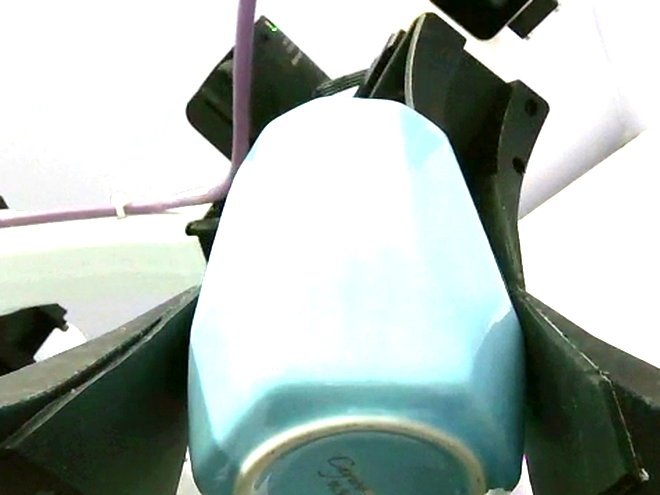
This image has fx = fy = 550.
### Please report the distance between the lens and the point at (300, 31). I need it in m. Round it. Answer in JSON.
{"estimate_m": 0.70}

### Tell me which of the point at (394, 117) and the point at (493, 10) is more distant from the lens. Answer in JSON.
{"estimate": "point at (493, 10)"}

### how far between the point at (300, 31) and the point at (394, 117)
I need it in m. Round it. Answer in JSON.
{"estimate_m": 0.60}

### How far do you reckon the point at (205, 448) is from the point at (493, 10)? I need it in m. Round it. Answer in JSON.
{"estimate_m": 0.22}

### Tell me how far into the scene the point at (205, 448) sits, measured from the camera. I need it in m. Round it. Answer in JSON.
{"estimate_m": 0.10}

